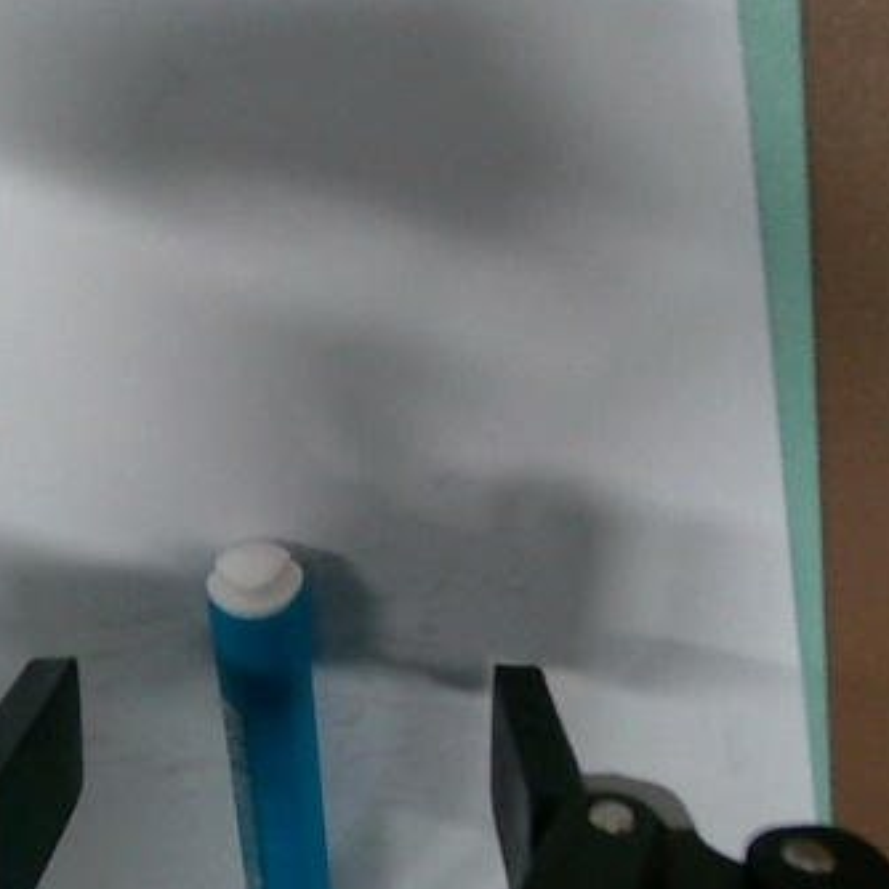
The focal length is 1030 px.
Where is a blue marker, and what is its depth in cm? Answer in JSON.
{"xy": [270, 751], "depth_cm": 16.9}
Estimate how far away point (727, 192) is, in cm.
14.7
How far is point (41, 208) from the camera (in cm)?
15.0
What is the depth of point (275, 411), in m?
0.161
